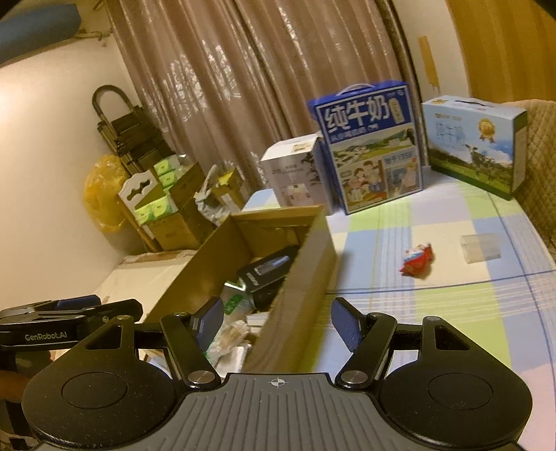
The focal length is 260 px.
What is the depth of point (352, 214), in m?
0.62
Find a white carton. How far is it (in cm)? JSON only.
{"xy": [295, 170], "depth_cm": 59.8}
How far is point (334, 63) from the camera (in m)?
1.24
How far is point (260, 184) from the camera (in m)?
1.88
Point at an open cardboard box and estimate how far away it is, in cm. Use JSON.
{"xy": [305, 263], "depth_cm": 38.4}
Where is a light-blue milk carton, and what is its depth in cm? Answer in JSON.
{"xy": [474, 138], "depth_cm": 44.7}
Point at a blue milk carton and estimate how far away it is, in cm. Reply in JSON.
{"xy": [371, 146], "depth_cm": 52.5}
